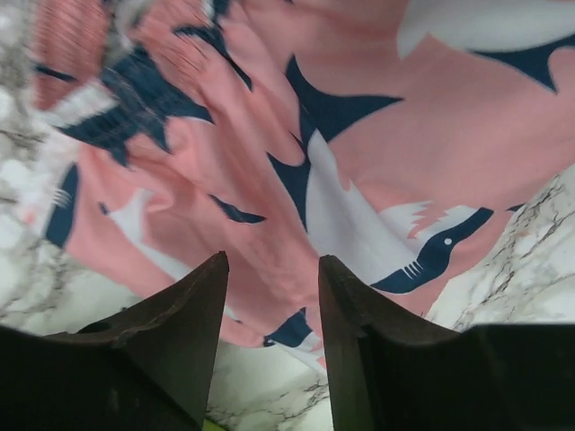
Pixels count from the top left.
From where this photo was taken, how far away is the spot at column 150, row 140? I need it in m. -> approximately 0.151 metres
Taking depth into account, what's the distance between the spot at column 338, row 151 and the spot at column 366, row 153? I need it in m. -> approximately 0.013 metres
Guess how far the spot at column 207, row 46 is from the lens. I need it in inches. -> approximately 6.1 inches
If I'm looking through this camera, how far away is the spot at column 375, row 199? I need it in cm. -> approximately 16.8 centimetres
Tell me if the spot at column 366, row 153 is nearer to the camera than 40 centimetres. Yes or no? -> yes
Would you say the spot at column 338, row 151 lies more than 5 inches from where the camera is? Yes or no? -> yes
